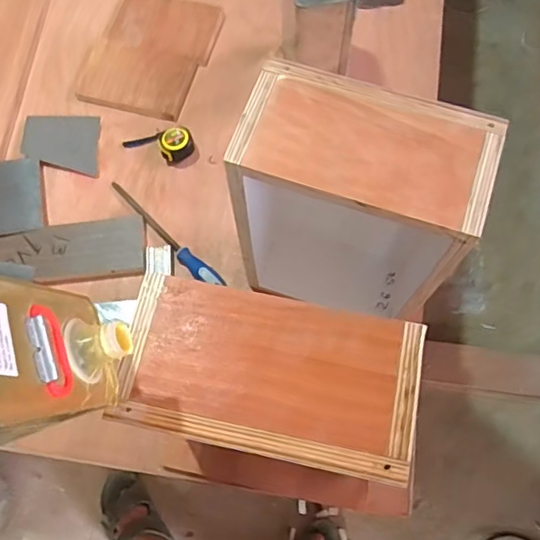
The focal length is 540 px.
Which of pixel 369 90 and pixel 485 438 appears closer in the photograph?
pixel 369 90

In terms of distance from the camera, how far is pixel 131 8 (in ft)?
3.590

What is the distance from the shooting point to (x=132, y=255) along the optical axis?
3.098 ft

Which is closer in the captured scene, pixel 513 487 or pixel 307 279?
pixel 307 279

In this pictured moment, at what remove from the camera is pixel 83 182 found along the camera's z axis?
1.000 meters

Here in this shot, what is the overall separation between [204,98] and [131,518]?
2.943ft

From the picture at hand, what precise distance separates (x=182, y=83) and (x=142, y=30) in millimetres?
147

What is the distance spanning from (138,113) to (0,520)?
94.6 cm

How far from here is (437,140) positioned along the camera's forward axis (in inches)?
21.17

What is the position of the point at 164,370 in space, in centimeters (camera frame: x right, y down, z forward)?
(-9.2, 8.8, 47.1)

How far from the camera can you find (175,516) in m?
1.215

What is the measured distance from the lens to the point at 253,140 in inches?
21.57

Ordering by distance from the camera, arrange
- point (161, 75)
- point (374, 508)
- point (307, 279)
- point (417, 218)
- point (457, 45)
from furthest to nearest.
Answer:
1. point (457, 45)
2. point (161, 75)
3. point (307, 279)
4. point (374, 508)
5. point (417, 218)

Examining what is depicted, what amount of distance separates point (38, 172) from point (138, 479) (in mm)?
703

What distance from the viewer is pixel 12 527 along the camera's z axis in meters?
1.219

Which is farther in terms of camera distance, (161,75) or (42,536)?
(42,536)

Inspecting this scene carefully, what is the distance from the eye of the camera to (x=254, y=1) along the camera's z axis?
110.1cm

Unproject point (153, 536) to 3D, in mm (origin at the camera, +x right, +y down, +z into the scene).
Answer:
(-251, 576, 1166)

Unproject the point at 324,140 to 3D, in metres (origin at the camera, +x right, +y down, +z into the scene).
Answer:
(0.056, -0.132, 0.549)

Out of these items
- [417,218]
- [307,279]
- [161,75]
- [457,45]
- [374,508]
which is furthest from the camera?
[457,45]

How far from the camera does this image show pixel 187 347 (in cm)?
47.7

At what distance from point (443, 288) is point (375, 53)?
1.981ft

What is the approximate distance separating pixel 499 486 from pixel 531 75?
1.163 metres
